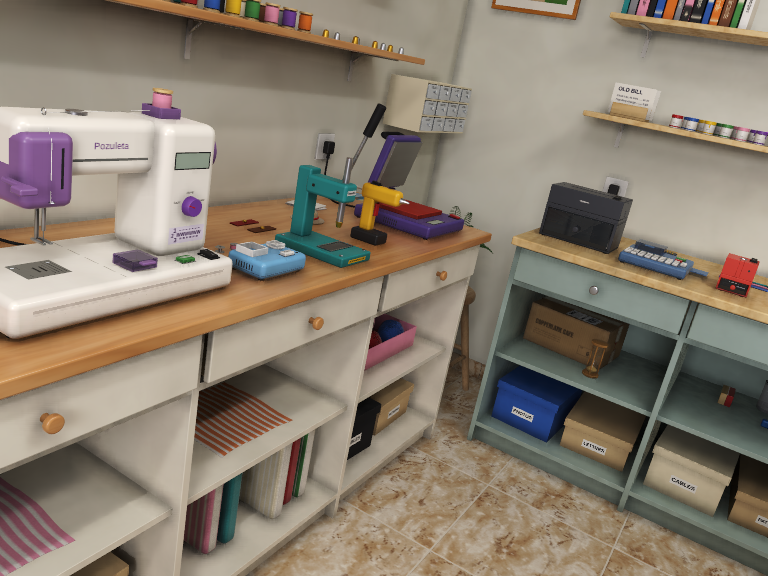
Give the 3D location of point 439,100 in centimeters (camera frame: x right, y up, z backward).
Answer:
(20.0, 67.5, -237.0)

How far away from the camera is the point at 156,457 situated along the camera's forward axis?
1.26m

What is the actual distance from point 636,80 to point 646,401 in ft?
3.73

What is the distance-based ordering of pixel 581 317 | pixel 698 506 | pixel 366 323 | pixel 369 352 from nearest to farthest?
pixel 366 323
pixel 369 352
pixel 698 506
pixel 581 317

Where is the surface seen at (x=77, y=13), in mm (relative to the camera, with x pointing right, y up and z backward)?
(-607, 544, -1304)

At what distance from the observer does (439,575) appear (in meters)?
1.73

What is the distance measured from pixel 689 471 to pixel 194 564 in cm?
151.7

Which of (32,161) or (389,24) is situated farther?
(389,24)

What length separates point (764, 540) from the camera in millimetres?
2001

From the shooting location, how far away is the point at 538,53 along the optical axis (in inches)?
99.27

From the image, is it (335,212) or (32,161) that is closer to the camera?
(32,161)

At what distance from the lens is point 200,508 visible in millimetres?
1497

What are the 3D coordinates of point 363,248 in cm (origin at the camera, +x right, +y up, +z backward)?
(-5.2, 10.0, -166.7)

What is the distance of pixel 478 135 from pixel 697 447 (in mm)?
1427

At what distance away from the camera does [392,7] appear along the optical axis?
2202 millimetres

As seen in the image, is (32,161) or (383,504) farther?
(383,504)

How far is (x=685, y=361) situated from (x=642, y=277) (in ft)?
2.20

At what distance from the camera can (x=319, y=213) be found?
193.4cm

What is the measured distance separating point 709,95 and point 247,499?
197.5 centimetres

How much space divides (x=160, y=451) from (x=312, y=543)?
0.67 metres

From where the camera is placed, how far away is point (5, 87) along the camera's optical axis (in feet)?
4.05

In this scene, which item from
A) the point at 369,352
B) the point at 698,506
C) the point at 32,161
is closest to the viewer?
the point at 32,161

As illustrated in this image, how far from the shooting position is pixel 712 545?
80.60 inches
